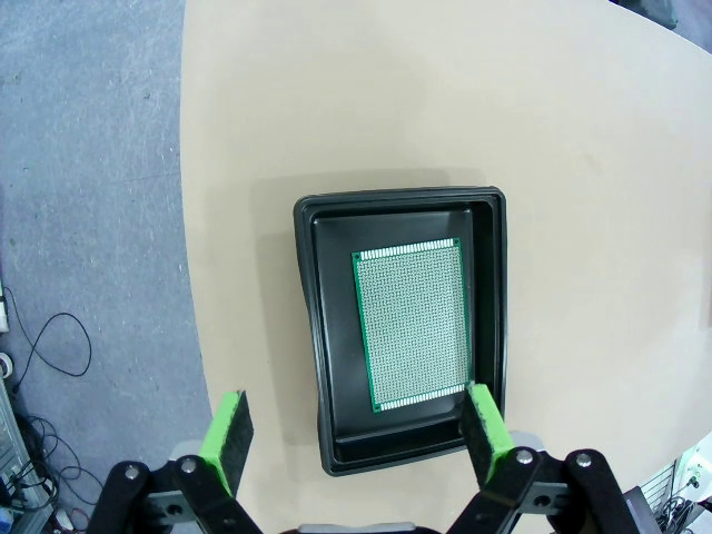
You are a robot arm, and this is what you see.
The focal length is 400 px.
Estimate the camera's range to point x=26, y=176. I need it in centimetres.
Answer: 91.3 centimetres.
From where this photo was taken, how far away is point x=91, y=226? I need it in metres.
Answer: 0.991 metres.
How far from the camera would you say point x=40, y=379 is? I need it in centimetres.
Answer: 100.2 centimetres.
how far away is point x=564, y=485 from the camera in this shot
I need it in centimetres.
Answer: 8.8 centimetres.
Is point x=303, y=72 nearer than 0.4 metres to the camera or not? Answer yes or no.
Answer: Yes.
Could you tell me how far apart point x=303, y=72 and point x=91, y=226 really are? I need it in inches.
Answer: 41.2 inches.
